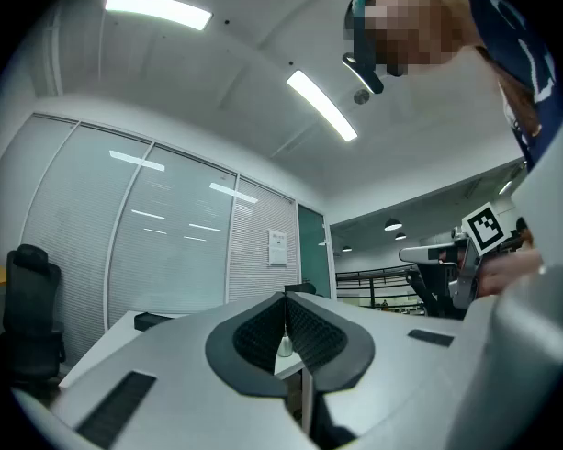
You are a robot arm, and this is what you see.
Prompt: How far apart, point to point, are the surface at [250, 123] and the surface at [190, 251], in m? Round it.
Response: 2.3 metres

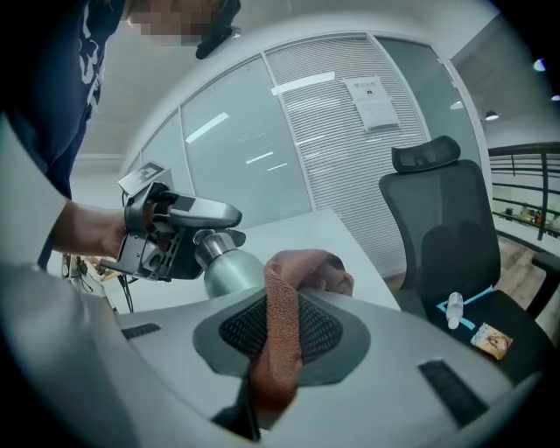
Prompt: How far apart, point to point, are the surface at [379, 288] and the surface at [234, 138], in m? Round it.
Response: 1.3 metres

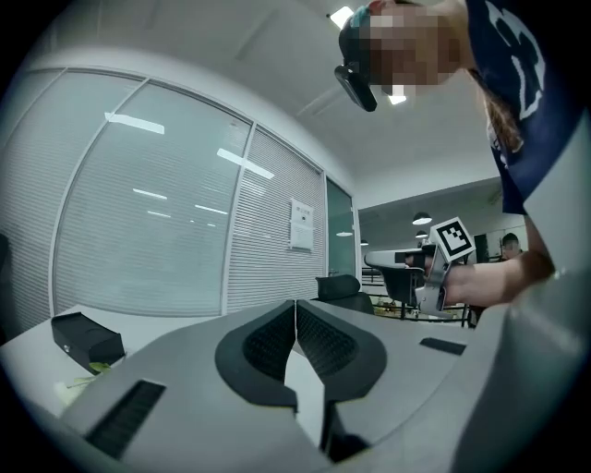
Prompt: How far apart, point to point, are the surface at [316, 152] and the surface at [352, 121], in m? Round it.
Response: 1.3 metres

